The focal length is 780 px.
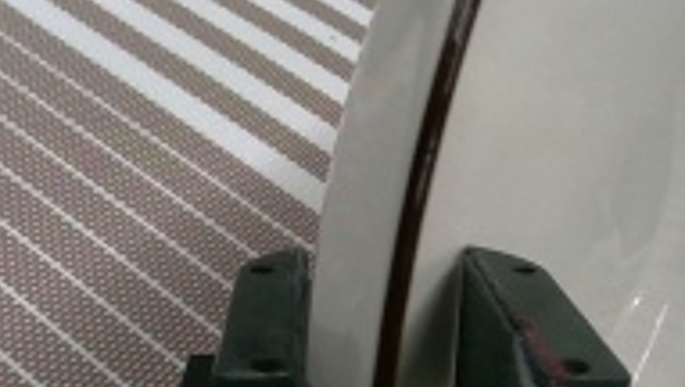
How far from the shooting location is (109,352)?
0.173 meters

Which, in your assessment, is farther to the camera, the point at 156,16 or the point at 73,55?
the point at 156,16

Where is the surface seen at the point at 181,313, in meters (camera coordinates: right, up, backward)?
(-0.039, -0.029, -0.185)

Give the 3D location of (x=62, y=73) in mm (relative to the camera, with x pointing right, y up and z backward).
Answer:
(-85, 36, -236)

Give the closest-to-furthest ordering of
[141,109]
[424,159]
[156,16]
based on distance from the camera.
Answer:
[424,159], [141,109], [156,16]

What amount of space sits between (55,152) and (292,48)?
9.2 cm

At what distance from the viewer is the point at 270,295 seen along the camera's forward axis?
0.302 ft

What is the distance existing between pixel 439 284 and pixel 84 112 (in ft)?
0.512

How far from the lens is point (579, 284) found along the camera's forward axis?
0.539 ft

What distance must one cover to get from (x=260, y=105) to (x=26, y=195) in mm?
77

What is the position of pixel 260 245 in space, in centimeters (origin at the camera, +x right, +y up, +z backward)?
(-2.2, -1.4, -20.5)

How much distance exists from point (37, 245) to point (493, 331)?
138mm

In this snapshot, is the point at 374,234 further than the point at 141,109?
No

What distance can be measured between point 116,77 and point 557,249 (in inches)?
5.89

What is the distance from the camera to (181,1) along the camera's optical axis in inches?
10.84

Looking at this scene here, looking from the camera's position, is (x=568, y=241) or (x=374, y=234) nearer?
(x=374, y=234)

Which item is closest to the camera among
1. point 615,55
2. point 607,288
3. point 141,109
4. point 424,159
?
point 424,159

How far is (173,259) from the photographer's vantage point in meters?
0.196

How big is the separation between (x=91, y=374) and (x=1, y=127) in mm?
84

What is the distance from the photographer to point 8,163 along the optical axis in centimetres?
20.7

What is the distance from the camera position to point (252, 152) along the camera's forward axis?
0.229 meters

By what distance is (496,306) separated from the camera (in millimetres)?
88

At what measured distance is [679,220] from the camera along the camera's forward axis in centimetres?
18.6
